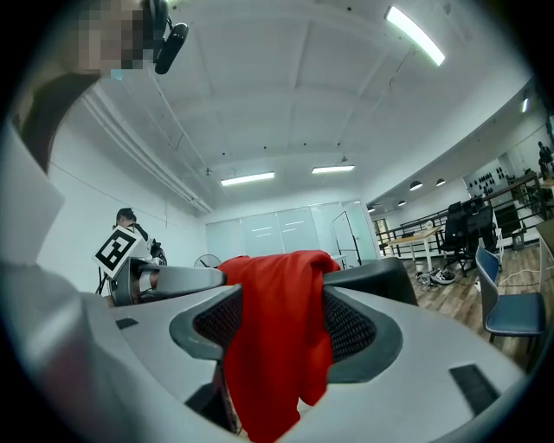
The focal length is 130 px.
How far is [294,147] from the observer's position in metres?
3.346

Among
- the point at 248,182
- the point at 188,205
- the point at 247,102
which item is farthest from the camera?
the point at 248,182

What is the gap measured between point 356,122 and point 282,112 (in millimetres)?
1963

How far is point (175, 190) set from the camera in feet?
7.619

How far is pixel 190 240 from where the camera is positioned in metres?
3.081

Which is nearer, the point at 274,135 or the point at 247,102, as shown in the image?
the point at 247,102

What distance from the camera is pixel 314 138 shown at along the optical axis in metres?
3.136

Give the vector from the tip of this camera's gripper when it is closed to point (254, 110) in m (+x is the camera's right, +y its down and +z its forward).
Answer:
(-0.501, -2.298, 2.041)

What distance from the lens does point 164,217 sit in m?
2.317

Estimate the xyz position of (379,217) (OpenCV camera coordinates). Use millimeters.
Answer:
(5492, -203, 6132)

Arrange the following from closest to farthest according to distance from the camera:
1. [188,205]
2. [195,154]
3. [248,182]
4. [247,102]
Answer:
1. [247,102]
2. [195,154]
3. [188,205]
4. [248,182]

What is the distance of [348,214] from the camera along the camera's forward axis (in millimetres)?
4259

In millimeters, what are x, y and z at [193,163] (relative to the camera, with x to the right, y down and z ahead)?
(-2281, -1551, 2944)

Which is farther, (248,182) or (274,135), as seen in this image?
(248,182)

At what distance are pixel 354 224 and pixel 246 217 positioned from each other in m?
3.659

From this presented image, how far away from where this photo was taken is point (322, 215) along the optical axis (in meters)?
4.131

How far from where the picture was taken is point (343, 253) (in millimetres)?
3943

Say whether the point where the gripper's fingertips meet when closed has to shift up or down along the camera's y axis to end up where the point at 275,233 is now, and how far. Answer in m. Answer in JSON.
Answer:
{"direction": "down", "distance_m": 0.305}

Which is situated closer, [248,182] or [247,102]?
[247,102]

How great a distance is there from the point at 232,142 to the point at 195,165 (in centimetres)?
124.6

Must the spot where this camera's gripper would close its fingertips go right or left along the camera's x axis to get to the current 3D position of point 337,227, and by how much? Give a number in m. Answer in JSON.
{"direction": "right", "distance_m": 1.686}

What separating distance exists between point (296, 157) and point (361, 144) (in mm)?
2174

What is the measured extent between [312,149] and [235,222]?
10.266 feet

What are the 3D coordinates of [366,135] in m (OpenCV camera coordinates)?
(2.539, -2.502, 2.975)

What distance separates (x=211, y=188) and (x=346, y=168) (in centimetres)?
402.8

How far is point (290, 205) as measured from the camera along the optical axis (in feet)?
13.525

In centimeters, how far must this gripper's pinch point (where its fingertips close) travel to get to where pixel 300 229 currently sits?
393.2
